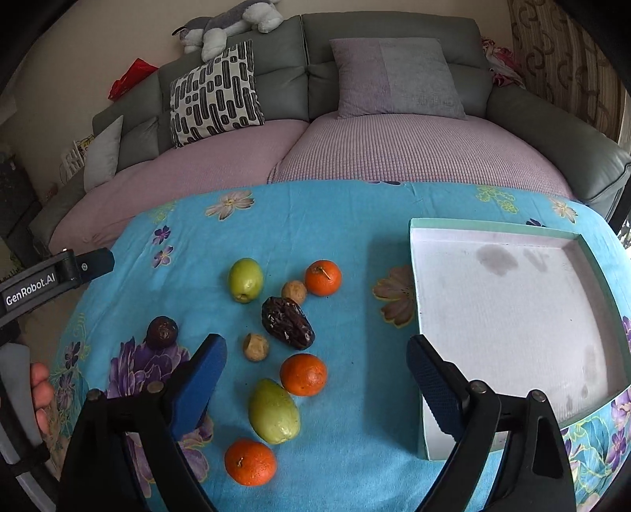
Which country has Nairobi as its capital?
Nairobi is the capital of Kenya.
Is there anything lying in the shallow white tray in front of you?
No, the tray is empty apart from a few grey smudges on its surface.
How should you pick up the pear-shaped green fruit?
Grip gently around its middle to avoid bruising.
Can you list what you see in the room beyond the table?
I see a grey sofa with pinkish seat covers, several cushions, a plush toy, some red items and a patterned curtain.
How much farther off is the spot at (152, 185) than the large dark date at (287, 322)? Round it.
about 37 centimeters
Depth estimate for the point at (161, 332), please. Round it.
about 21 centimeters
